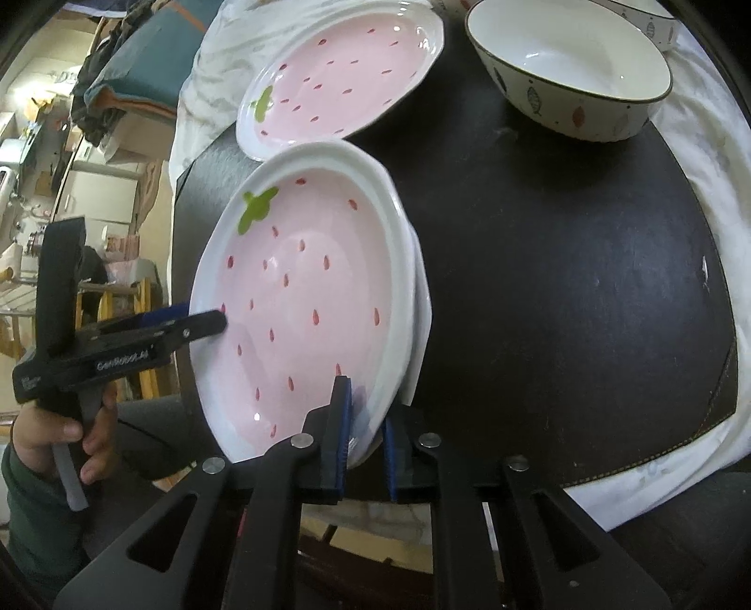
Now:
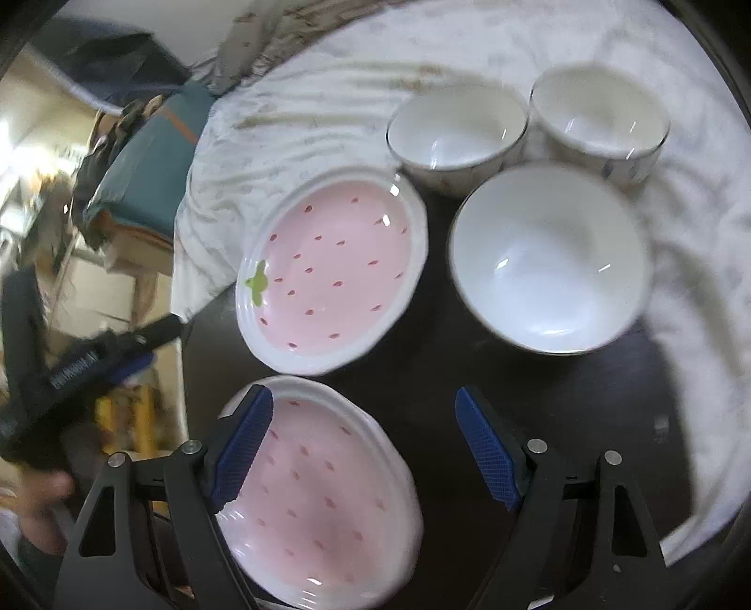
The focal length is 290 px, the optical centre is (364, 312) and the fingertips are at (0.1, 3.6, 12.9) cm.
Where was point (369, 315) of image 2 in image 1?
[380, 108]
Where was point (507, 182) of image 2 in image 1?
out of view
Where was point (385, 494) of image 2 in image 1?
[384, 298]
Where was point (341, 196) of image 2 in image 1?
[358, 29]
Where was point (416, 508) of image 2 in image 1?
[424, 304]
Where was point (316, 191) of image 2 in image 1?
[332, 26]
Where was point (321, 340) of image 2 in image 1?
[325, 137]
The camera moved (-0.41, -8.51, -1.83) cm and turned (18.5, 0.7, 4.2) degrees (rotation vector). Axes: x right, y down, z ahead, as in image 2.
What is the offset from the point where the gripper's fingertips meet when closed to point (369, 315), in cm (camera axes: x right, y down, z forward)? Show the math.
Same point in image 1: (380, 108)
Lens distortion: too large to triangulate
Depth ≈ 22.0 cm
Right of the camera = (x − centre x) × depth / focal length = (369 − 364) × 22.0 / 290 = 0.4 cm
Down from the camera = (y − centre y) × depth / focal length = (315 − 312) × 22.0 / 290 = 0.2 cm
Offset = (right, down, depth) − fingertips = (0.4, 0.2, 22.0) − (0.1, 3.6, 12.9) = (0.3, -3.4, 9.1) cm
Is that point where the fingertips would close? no
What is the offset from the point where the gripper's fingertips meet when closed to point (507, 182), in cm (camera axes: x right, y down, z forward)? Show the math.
Same point in image 1: out of view, so can't triangulate
Depth ≈ 14.4 cm
Right of the camera ≈ 8.5 cm
Down from the camera ≈ -7.7 cm
Offset = (right, down, depth) − fingertips = (8.5, -7.7, 14.4) − (0.1, 3.6, 12.9) = (8.4, -11.3, 1.5) cm
Is that point where the fingertips would close? no
